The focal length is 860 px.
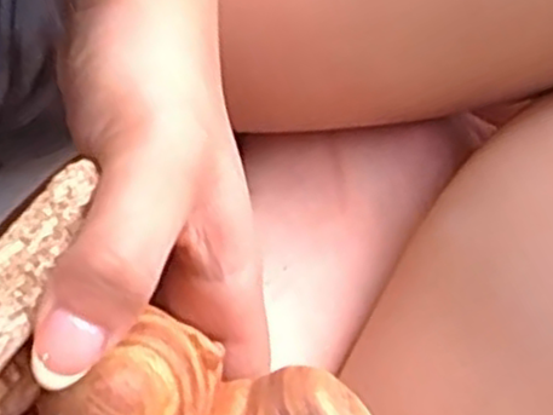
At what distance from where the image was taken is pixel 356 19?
10.34 inches

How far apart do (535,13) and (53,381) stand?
164 millimetres

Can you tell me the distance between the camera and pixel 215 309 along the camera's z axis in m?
0.233

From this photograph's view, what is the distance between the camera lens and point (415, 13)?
25.6 cm

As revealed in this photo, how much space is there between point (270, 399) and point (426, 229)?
0.294ft

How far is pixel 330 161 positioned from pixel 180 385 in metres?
0.131

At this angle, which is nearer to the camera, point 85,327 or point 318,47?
point 85,327

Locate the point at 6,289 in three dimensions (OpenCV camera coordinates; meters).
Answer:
(-0.058, 0.018, 0.187)

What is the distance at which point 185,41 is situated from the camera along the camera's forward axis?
0.734 ft

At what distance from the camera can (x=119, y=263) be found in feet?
0.582

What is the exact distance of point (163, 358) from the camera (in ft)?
0.674

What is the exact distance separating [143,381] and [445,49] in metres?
0.135

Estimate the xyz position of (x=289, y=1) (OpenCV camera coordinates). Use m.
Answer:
(0.004, -0.062, 0.266)

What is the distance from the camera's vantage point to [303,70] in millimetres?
277

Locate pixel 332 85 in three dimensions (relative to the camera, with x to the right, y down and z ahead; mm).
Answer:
(18, -39, 278)

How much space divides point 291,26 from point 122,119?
89 millimetres

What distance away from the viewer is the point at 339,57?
271 mm

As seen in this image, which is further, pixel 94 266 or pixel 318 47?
pixel 318 47

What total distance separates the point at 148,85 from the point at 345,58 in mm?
86

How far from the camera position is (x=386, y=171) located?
12.30 inches
